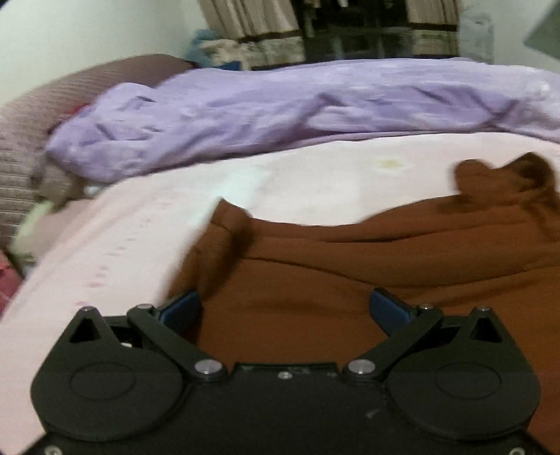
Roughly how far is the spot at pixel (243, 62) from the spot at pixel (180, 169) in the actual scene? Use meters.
around 1.890 metres
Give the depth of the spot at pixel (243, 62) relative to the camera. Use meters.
around 1.855 metres
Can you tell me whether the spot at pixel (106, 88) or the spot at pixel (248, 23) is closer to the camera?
the spot at pixel (106, 88)
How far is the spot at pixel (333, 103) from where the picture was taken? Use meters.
around 0.445 metres
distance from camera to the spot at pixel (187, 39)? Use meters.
around 1.878 metres
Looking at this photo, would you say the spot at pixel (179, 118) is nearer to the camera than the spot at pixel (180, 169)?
no
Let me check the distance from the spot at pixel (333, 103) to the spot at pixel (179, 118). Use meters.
around 0.417 metres
